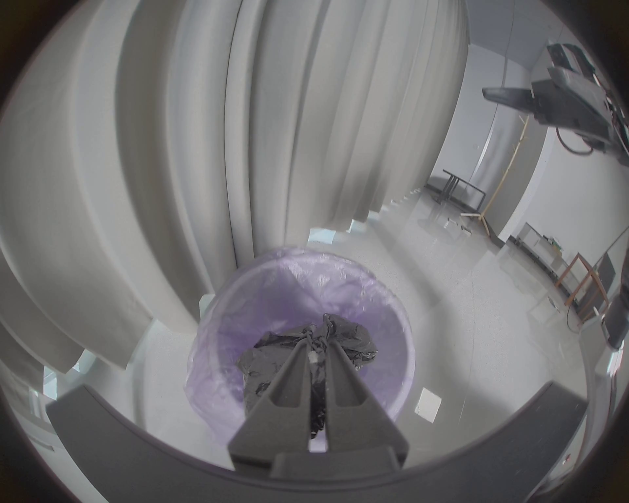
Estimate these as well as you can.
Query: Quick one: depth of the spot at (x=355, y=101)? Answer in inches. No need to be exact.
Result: It's 16 inches away.
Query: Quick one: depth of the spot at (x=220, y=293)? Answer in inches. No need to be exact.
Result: It's 7 inches away.
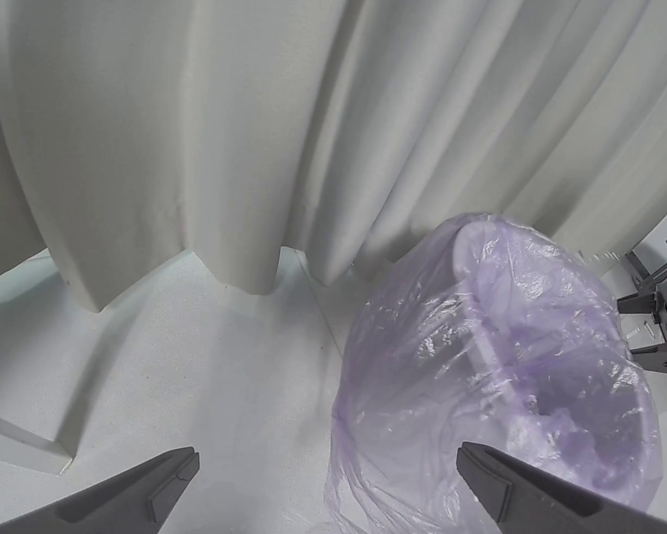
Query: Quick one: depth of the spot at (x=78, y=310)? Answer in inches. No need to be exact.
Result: It's 11 inches away.
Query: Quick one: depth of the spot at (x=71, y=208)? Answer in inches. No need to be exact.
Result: It's 8 inches away.
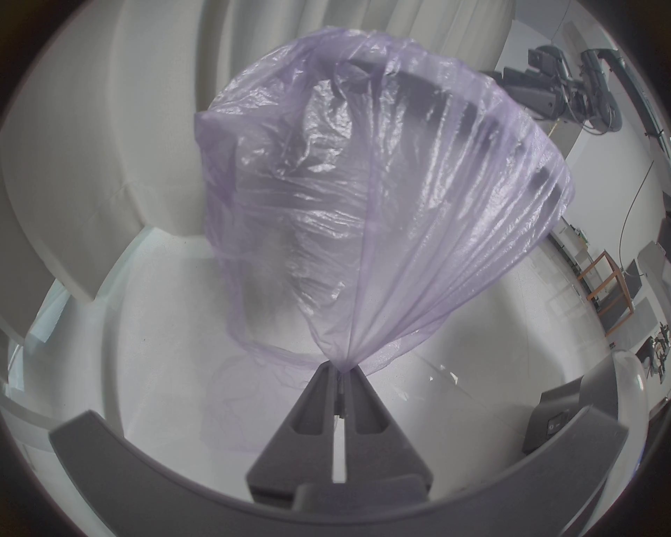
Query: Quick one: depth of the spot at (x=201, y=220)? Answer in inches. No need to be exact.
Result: It's 9 inches away.
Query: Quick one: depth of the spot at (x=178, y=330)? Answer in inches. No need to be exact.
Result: It's 7 inches away.
